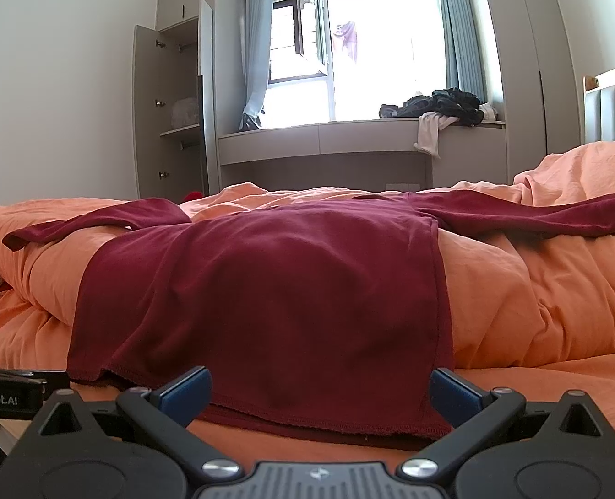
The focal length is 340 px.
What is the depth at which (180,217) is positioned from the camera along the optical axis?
1.999 feet

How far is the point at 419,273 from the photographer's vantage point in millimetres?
260

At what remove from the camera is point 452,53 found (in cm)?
206.6

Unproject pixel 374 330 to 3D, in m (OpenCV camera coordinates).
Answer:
(0.050, 0.060, 0.245)

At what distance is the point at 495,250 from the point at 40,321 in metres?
0.637

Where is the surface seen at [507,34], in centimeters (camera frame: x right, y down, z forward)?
(120.9, -140.3, 152.5)

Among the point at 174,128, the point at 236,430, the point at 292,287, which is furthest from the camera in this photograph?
the point at 174,128

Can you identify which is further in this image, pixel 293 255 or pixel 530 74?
pixel 530 74

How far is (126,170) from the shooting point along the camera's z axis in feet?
6.726

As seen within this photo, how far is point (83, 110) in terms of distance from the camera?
64.63 inches

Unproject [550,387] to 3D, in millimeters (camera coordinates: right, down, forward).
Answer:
(186, 100, 193)

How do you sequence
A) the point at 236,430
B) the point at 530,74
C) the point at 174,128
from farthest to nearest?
the point at 174,128
the point at 530,74
the point at 236,430

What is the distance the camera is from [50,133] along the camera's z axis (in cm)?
143.9

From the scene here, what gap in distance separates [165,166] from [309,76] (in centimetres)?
134.4

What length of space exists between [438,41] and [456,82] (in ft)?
1.541

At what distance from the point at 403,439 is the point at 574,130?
225.4cm

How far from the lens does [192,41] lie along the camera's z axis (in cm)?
235.0

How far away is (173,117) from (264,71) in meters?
0.793

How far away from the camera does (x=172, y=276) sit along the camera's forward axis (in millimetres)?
301

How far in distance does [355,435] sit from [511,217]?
0.332 m

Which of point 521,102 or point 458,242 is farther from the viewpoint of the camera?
point 521,102

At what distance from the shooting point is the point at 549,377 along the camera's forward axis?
20.3 centimetres
